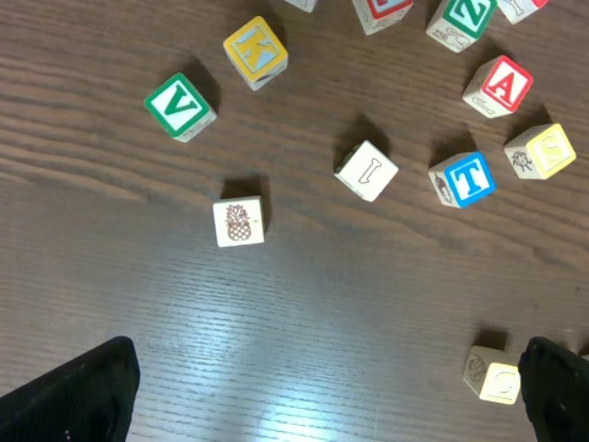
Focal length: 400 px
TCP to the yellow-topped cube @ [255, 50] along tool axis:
20.0 cm
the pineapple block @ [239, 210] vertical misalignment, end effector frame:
3.6 cm down
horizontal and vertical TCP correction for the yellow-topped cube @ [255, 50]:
4.4 cm to the left, then 5.8 cm up
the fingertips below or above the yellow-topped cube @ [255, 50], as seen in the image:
below
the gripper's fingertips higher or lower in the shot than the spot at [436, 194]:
lower
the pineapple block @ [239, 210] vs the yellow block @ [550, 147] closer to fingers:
the pineapple block
